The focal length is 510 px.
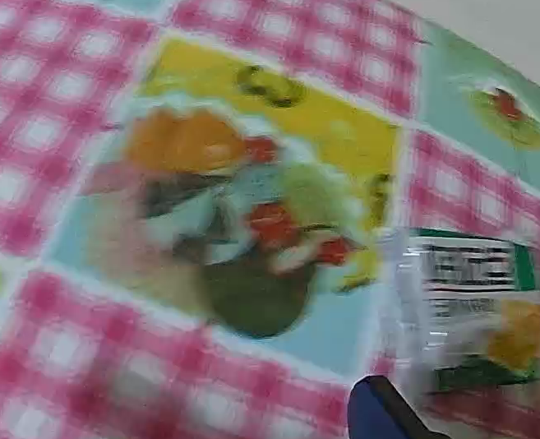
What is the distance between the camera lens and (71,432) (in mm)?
136

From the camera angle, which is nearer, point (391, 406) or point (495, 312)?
point (391, 406)

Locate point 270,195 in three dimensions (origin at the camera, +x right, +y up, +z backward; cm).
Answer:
(0.0, 0.9, -19.4)

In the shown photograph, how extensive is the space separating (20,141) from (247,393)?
0.408 ft

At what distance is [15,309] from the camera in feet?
0.483

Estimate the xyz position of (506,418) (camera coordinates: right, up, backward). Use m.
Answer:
(0.103, -0.078, -0.183)

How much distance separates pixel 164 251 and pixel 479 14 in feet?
0.764

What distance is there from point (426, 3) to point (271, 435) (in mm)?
245

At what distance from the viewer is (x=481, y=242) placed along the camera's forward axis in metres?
0.181

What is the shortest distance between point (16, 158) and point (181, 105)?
70mm

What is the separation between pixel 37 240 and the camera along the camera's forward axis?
0.524 ft

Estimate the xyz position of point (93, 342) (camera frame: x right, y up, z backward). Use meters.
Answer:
(-0.055, -0.039, -0.151)

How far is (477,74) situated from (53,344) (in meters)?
0.257

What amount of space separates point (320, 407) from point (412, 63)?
17.7 centimetres

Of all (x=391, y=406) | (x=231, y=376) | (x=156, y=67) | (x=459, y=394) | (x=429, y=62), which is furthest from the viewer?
(x=429, y=62)

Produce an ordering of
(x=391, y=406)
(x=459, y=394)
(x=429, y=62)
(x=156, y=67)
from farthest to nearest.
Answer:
1. (x=429, y=62)
2. (x=156, y=67)
3. (x=459, y=394)
4. (x=391, y=406)

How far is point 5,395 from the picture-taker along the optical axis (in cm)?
13.4

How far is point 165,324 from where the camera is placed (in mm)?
161

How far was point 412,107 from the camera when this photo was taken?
0.237 m

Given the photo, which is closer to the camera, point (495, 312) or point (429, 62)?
point (495, 312)

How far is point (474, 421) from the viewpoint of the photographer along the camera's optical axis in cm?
17.8

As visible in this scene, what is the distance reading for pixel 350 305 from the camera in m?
0.184

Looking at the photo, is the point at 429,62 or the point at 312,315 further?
the point at 429,62
